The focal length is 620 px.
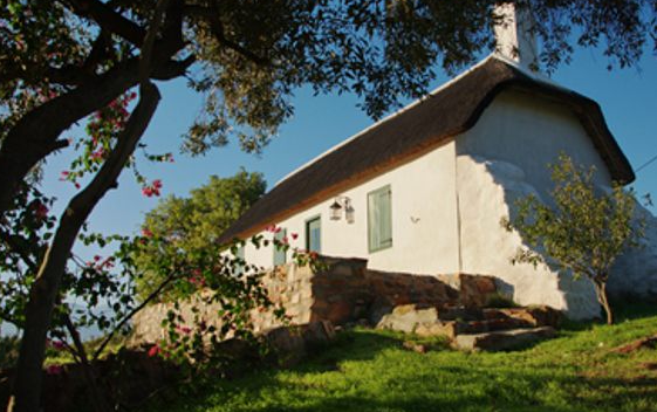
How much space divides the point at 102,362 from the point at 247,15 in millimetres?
3369

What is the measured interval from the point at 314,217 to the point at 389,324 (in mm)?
7650

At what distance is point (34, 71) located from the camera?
4720 mm

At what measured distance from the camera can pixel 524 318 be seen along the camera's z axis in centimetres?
906

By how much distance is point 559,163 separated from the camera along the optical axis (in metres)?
13.3

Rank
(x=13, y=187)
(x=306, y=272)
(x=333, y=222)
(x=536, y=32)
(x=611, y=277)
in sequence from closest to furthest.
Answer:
(x=13, y=187) < (x=536, y=32) < (x=306, y=272) < (x=611, y=277) < (x=333, y=222)

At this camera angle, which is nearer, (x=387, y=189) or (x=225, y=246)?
(x=225, y=246)

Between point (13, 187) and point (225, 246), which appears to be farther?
point (225, 246)

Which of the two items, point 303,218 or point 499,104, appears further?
point 303,218

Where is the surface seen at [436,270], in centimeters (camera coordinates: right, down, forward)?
(215, 130, 1240)

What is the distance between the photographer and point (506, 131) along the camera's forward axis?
1283 centimetres

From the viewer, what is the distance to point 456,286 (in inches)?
424

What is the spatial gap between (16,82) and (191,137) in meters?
2.23

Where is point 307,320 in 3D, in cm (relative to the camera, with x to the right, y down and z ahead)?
(-31, 171, 941)

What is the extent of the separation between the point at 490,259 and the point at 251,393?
6630 millimetres

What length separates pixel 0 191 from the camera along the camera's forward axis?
12.3 feet

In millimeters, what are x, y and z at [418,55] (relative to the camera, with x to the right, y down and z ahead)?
(807, -1346, 5540)

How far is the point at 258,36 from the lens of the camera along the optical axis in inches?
228

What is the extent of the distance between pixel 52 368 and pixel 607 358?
5451mm

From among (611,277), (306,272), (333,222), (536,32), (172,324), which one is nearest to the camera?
(172,324)

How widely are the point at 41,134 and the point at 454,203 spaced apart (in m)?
9.13

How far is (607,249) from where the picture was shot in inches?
350

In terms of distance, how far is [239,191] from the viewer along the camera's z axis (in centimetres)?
2959
